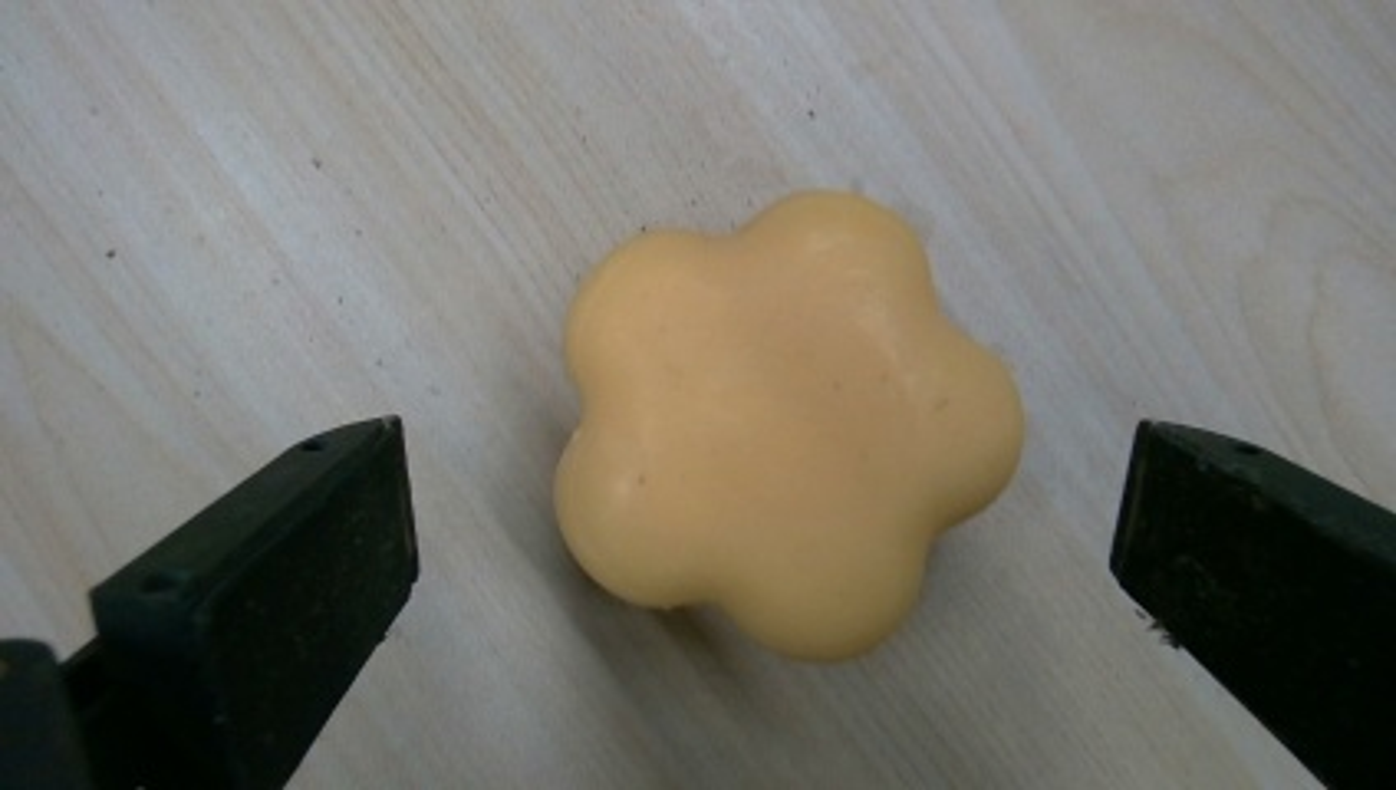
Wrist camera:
Measure the width of the flower-shaped orange soap from the image.
Answer: 5.9 centimetres.
